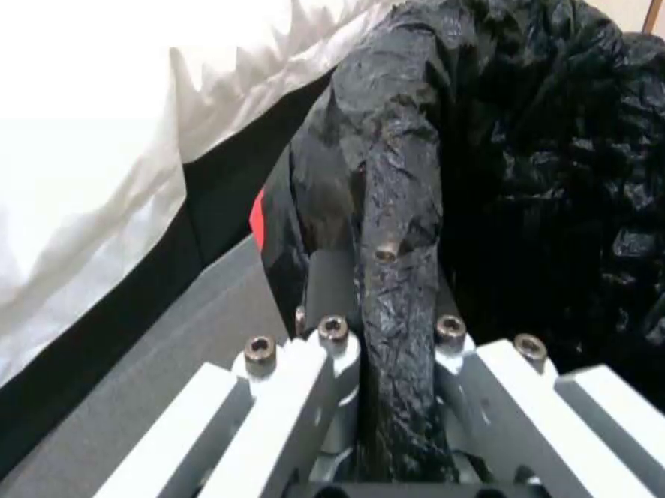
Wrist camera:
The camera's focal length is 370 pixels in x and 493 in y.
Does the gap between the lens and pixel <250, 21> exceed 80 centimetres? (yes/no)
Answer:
No
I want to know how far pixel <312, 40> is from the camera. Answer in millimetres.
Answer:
462 millimetres
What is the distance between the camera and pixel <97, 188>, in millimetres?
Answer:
254 millimetres
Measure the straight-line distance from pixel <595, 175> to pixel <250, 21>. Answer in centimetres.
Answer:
30.7 centimetres
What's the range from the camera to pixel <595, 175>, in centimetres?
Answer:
17.2 centimetres
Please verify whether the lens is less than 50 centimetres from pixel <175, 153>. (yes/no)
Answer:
Yes
